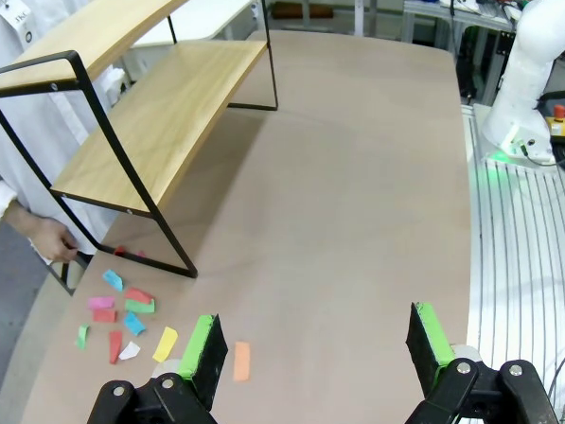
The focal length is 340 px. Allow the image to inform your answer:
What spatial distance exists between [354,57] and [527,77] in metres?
0.45

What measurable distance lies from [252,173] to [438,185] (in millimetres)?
327

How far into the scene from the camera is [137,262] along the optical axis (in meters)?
0.52

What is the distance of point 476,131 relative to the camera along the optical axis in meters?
0.83

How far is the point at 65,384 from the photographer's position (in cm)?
39.5

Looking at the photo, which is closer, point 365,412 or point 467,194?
point 365,412

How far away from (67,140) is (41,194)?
4.84 inches

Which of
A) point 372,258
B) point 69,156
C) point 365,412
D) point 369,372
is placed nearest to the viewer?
point 365,412

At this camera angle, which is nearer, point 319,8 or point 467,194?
point 467,194

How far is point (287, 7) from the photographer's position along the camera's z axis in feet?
9.50

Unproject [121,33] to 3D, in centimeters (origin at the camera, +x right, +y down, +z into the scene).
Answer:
(-14.7, -16.2, 26.0)

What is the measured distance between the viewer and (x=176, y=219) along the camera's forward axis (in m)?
0.56

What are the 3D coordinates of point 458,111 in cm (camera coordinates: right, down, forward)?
(38.6, -22.3, 66.7)

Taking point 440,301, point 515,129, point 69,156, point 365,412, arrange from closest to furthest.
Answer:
point 365,412 < point 440,301 < point 69,156 < point 515,129

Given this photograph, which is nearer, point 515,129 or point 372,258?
point 372,258

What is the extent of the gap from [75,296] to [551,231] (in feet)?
3.20

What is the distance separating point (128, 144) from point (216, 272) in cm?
22.2

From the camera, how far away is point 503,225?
648mm

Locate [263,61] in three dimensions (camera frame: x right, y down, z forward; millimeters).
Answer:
(-51, -396, 844)

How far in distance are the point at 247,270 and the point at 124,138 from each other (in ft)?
0.85

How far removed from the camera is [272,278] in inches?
18.83

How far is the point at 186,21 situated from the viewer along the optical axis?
1125mm

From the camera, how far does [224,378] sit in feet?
1.31
